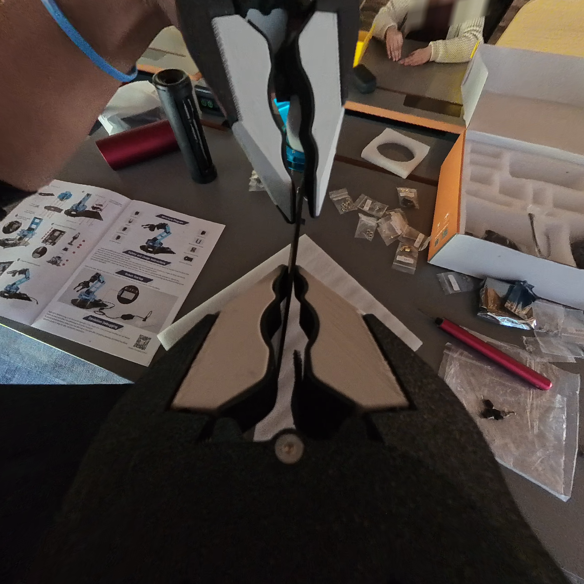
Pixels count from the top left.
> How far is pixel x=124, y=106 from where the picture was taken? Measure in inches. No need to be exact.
Close to 22 in.
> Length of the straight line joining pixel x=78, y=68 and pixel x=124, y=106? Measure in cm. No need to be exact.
Straight line: 50 cm.
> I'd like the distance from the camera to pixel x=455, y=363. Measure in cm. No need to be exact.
Maybe 38 cm.
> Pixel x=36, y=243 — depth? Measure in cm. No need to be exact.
Estimated at 45 cm.
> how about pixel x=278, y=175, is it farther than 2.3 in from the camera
Yes
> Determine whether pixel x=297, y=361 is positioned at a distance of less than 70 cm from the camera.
Yes
